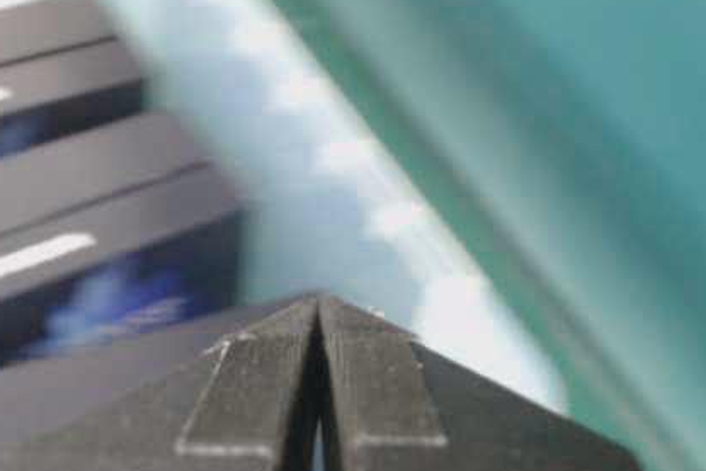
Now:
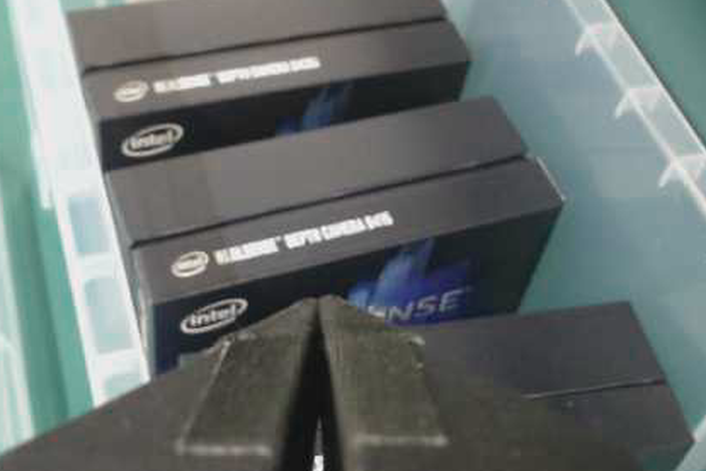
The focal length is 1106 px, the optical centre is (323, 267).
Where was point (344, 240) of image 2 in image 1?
[46, 266]
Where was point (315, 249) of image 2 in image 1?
[17, 278]
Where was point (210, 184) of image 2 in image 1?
out of view
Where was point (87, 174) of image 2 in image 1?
out of view
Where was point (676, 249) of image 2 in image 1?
[347, 231]
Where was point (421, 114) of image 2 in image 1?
[106, 133]
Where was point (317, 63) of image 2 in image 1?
[5, 93]
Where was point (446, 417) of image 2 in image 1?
on the gripper
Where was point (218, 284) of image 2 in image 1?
out of view
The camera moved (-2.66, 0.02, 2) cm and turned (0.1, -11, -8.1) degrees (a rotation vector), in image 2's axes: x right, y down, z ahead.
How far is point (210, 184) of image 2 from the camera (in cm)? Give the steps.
In image 1: out of view, so can't triangulate
Depth ≈ 35.1 cm
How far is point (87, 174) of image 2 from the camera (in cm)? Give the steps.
In image 1: out of view, so can't triangulate
Depth ≈ 29.6 cm
